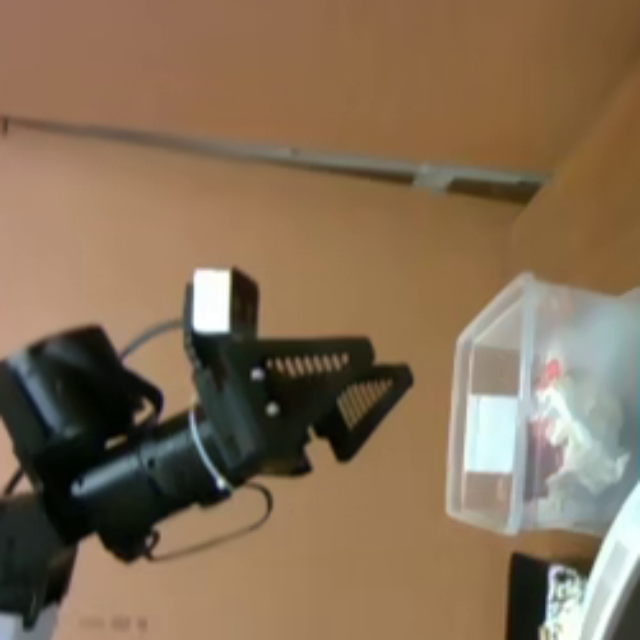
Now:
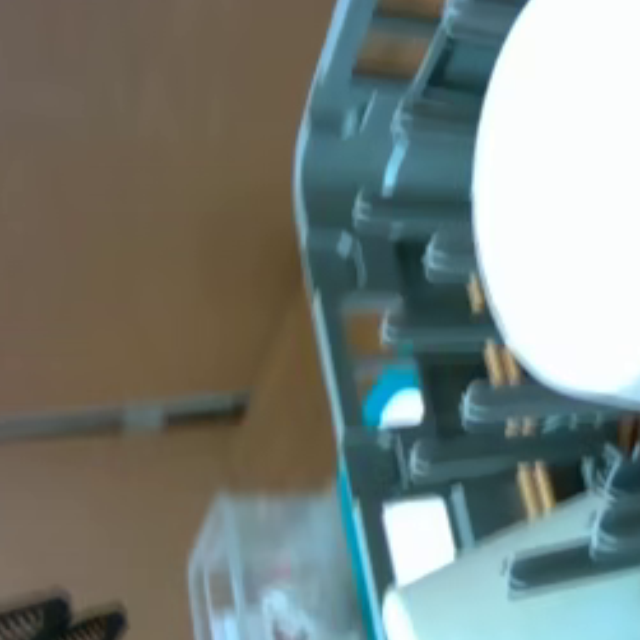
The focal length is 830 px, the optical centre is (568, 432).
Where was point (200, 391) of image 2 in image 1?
[497, 159]
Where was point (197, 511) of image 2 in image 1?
[465, 283]
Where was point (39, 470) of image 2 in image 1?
[332, 207]
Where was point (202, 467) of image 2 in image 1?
[478, 240]
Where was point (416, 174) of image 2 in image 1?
out of view
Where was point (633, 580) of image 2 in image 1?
out of view
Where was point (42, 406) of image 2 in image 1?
[349, 142]
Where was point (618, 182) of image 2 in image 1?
out of view
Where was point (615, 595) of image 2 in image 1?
out of view
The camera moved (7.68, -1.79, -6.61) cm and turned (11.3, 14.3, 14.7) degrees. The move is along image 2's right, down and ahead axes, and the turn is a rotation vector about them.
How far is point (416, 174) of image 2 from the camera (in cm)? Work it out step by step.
In image 1: out of view, so can't triangulate
Depth by eye ≈ 38.1 cm
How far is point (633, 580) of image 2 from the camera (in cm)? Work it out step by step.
In image 1: out of view, so can't triangulate
Depth by eye ≈ 26.8 cm
